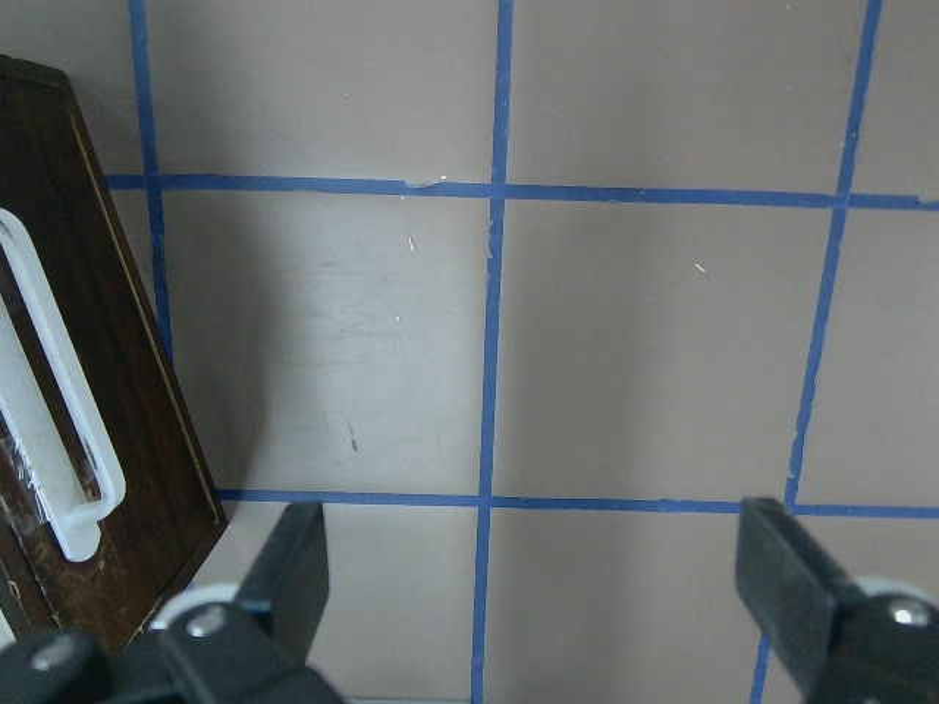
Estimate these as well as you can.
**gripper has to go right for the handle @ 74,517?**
No.

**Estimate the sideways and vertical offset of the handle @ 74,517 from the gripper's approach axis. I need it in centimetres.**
22.6 cm to the left, then 8.7 cm down.

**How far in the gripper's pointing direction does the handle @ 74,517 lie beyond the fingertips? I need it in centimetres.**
17.5 cm.

